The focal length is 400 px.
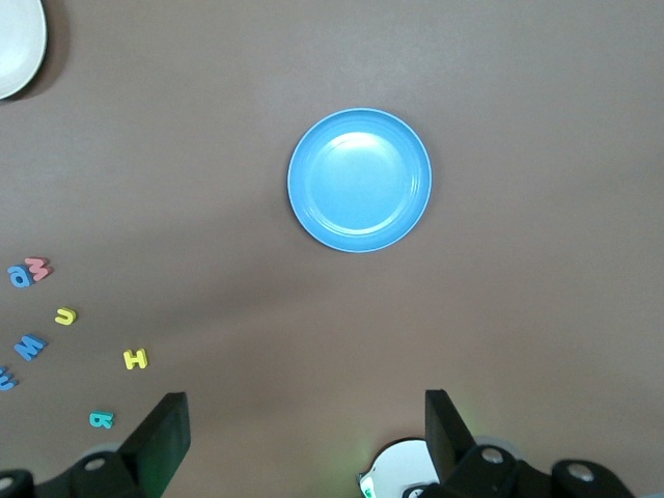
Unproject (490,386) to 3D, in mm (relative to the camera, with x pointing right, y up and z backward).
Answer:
(264, -230, -676)

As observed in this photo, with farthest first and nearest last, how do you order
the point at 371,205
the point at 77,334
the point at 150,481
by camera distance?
the point at 77,334 > the point at 371,205 > the point at 150,481

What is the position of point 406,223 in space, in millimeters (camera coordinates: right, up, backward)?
(102, 39, -574)

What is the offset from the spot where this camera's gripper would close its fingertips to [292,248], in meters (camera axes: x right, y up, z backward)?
(-0.052, 0.063, -0.433)

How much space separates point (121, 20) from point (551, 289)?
71.9cm

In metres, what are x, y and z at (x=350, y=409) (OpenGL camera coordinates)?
(0.027, -0.269, -0.678)

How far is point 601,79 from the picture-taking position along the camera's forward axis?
546mm

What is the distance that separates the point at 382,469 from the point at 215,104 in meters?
0.636

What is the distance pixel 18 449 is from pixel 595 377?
0.987 m

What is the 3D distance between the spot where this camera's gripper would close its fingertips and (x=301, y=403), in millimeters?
545

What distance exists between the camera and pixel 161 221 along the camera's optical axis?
22.73 inches

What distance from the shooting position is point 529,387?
680mm

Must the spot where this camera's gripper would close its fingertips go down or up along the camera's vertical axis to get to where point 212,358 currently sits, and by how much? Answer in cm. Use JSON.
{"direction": "down", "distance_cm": 11.3}

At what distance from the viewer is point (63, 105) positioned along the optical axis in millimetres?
529

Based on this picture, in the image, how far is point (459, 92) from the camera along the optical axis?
0.544 m

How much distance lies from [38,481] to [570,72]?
1064 mm

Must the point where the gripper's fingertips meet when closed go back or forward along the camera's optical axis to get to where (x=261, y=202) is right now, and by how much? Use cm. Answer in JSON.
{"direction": "forward", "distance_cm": 41.2}

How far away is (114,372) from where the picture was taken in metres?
0.641

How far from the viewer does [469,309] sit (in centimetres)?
63.5

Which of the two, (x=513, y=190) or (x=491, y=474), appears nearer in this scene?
(x=491, y=474)

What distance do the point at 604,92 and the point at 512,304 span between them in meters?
0.329

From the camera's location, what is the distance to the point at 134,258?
0.591 meters

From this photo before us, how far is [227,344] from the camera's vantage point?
2.085 ft

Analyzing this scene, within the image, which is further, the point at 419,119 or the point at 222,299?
the point at 222,299

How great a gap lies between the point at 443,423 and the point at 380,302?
1.655ft

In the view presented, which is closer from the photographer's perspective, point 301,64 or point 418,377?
point 301,64

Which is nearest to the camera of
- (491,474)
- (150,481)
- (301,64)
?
(491,474)
